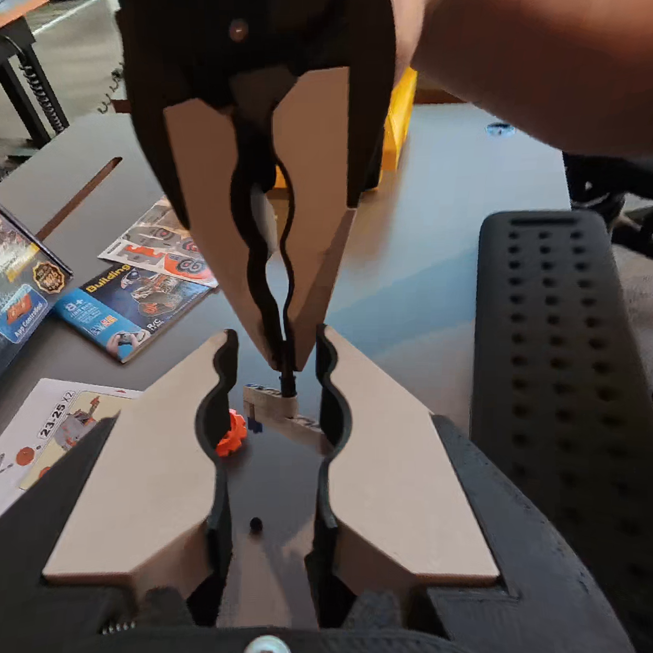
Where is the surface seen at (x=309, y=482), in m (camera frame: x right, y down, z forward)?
(-0.013, 0.107, 0.273)

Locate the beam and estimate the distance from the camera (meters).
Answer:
[280, 408], 0.163 meters

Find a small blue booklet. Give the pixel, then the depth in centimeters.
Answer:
[126, 313], 39.1 centimeters

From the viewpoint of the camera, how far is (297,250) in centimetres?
15.1

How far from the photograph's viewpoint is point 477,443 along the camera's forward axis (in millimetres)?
273

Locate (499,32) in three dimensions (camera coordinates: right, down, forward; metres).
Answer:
(0.083, -0.143, 0.239)

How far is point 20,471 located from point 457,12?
392mm

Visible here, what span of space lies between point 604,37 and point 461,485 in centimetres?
27.2

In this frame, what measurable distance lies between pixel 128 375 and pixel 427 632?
340mm

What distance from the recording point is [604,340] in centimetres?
31.5

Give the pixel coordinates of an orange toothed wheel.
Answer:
[232, 433]

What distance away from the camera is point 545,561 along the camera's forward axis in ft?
0.214

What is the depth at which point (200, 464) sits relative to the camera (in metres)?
0.077

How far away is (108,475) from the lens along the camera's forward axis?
73 millimetres

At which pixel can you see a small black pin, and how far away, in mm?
[256,525], 250 mm

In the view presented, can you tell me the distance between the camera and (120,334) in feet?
1.212

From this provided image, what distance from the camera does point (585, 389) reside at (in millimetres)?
289
